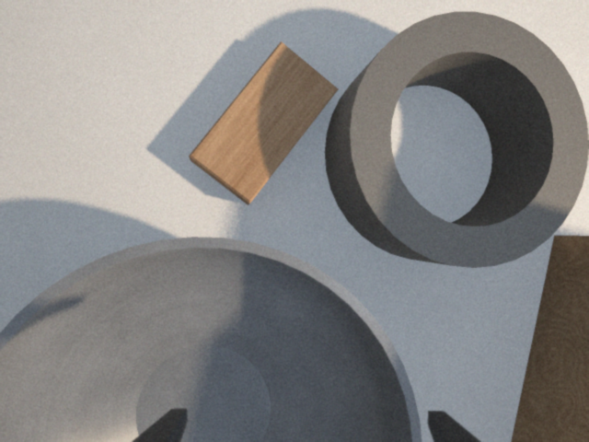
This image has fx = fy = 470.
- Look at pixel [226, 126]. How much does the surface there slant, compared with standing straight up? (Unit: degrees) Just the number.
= 90
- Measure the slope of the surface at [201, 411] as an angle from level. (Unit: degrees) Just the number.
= 0
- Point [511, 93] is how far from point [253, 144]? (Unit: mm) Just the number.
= 125
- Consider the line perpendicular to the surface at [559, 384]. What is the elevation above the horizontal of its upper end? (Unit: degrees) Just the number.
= 0
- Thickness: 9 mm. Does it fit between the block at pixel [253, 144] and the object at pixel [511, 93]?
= no
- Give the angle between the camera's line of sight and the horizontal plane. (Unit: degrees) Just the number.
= 81
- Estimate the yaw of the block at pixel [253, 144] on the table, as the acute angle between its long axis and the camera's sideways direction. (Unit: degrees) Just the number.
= 53
